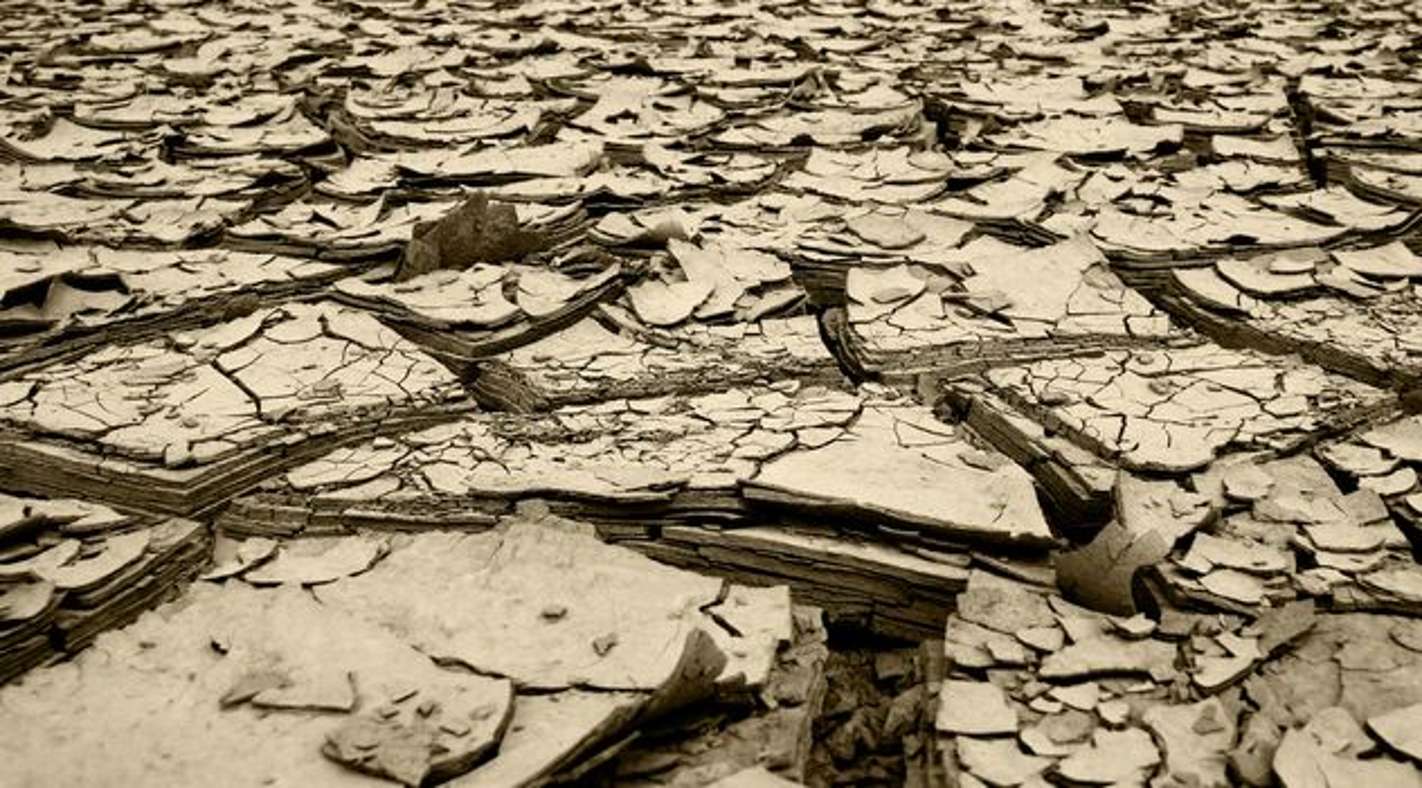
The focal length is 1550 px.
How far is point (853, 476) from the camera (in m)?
0.625
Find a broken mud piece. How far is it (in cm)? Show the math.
Position in the image: (1130, 543)
Edge pixels: (1076, 600), (1184, 489)
Span in pixels = √((1184 − 1076)² + (600 − 489)²) = 155 px
Real span ≈ 5.7 cm
Depth = focal length × real span ÷ span in pixels = 1550 × 5.7 ÷ 155 = 57.0 cm
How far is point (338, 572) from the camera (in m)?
0.579
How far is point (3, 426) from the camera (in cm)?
66.6
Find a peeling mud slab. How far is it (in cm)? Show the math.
Position in the image: (705, 489)
Edge pixels: (232, 503), (1042, 516)
Span in pixels = √((1042 − 232)² + (516 − 503)²) = 810 px
Real span ≈ 32.8 cm
Depth = focal length × real span ÷ span in pixels = 1550 × 32.8 ÷ 810 = 62.8 cm
